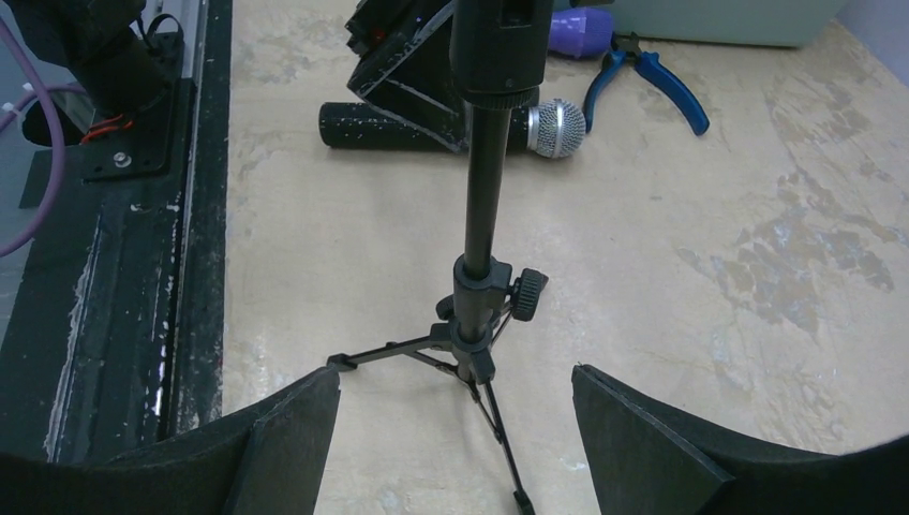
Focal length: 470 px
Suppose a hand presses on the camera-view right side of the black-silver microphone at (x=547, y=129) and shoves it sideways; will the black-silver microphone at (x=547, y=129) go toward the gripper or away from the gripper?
Toward the gripper.

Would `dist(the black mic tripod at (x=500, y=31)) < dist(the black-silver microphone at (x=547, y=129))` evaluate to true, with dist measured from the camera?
Yes.

